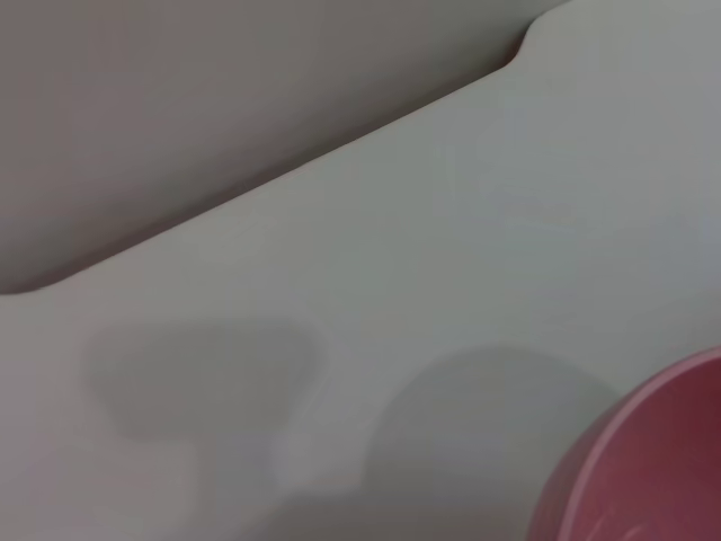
- depth at point 517,68: 43.4 centimeters.
- point 621,316 camera range: 35.0 centimeters.
- distance camera to point 159,89: 31.4 centimeters.
- depth to point 205,345: 31.9 centimeters.
- point 46,81 observed depth: 27.5 centimeters.
- point 433,495 distance from lens: 29.6 centimeters.
